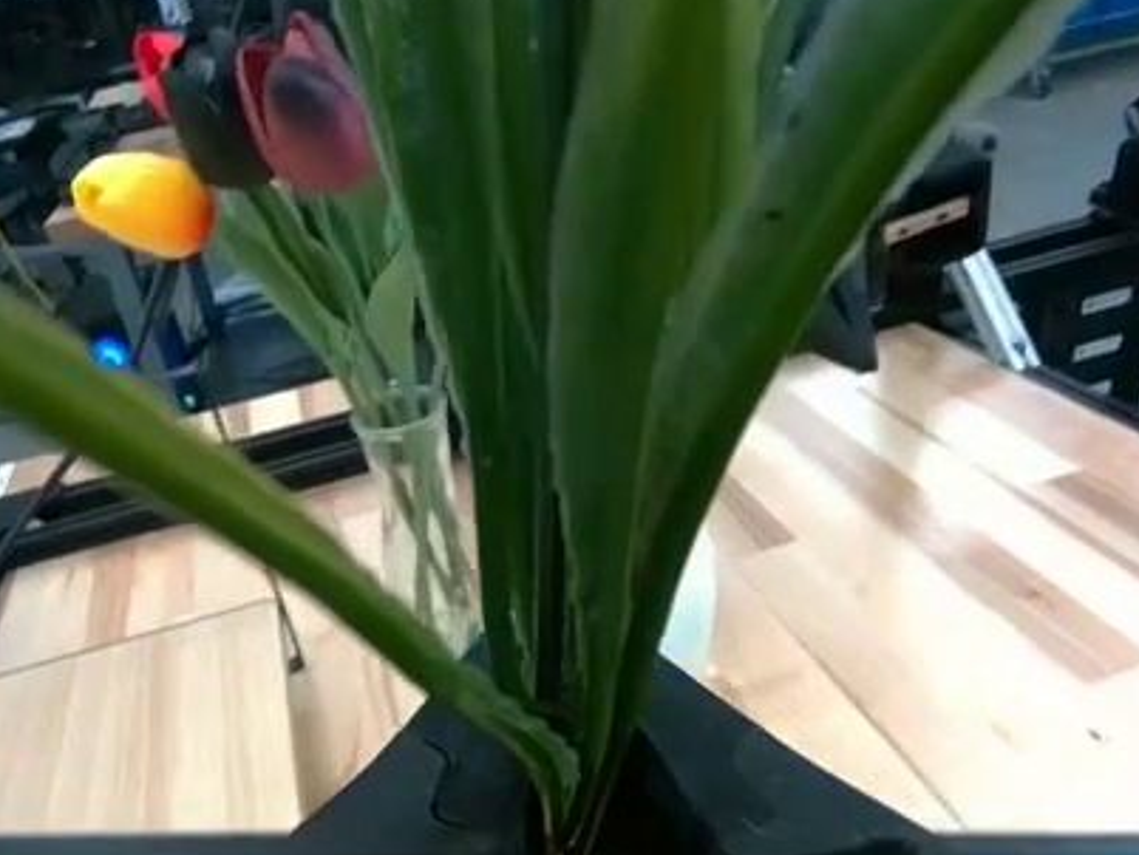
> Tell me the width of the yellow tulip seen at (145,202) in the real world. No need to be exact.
Approximately 3 centimeters
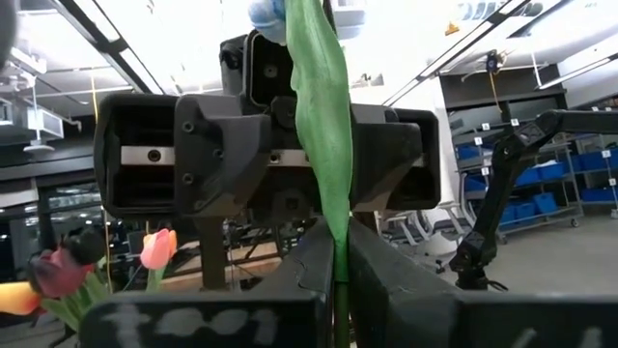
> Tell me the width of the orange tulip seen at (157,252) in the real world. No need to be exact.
Approximately 4 centimeters
